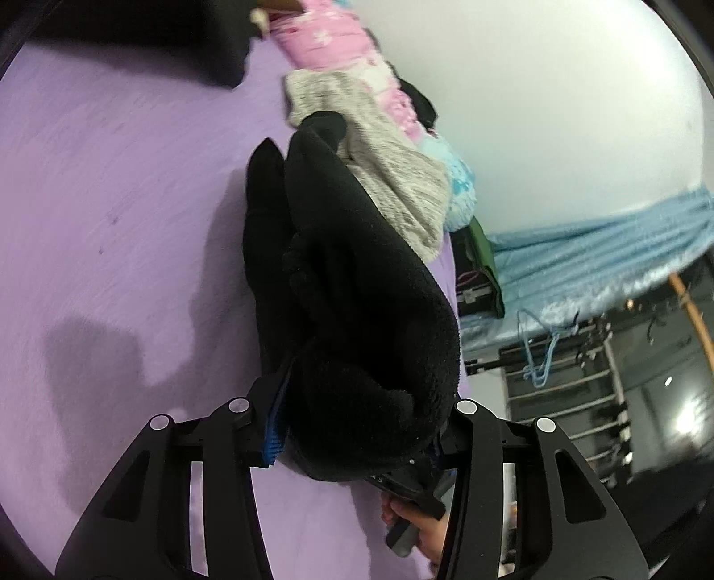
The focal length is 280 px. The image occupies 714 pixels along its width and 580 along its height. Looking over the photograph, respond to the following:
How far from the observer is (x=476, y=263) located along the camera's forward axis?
98.0 centimetres

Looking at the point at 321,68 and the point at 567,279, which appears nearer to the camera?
the point at 321,68

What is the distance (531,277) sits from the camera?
3.859ft

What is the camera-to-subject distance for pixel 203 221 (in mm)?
230

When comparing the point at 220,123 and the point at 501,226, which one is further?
the point at 501,226

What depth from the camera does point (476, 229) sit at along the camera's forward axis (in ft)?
3.849

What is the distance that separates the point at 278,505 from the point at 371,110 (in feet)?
2.269

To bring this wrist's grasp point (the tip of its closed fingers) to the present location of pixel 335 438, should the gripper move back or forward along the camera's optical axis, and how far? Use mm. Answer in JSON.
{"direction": "back", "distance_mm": 48}

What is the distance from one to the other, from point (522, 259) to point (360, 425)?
4.986 ft

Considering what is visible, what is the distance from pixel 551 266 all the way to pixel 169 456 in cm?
152.1

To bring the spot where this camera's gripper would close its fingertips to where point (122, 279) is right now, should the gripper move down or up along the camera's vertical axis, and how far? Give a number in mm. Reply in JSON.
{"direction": "up", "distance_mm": 43}

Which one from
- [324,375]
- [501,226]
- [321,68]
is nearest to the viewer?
[324,375]

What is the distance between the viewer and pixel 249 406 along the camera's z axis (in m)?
0.074

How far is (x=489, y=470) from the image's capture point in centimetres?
4.9

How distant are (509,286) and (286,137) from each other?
124.4cm

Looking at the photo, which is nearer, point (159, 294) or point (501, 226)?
point (159, 294)

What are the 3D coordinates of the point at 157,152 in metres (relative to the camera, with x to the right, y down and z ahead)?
(-0.189, -0.133, 0.192)

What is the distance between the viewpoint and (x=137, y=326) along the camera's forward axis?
0.509 ft

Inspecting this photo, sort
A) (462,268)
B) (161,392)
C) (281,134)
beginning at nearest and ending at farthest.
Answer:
1. (161,392)
2. (281,134)
3. (462,268)

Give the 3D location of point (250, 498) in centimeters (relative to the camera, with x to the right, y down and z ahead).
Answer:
(-2.4, 4.9, 4.8)

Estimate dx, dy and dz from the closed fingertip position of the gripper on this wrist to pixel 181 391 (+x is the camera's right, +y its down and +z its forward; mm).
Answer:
(-130, 42, 39)

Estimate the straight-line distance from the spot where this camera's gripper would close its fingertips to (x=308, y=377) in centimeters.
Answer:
4.3

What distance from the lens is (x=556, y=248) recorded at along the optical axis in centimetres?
116.7

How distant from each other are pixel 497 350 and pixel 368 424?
130.1 cm

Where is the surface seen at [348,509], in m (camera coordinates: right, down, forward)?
(-0.005, 0.254, 0.247)

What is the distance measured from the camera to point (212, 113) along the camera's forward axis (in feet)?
0.856

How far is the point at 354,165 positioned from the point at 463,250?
2.446ft
